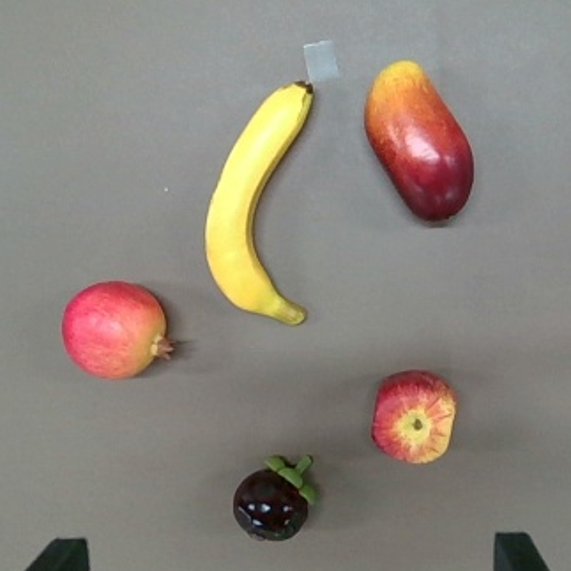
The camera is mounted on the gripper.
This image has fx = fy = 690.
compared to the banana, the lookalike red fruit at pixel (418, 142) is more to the right in this shot.
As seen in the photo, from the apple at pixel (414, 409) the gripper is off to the left.
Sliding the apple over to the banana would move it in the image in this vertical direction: up.
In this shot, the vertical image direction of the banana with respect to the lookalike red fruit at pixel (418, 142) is down.
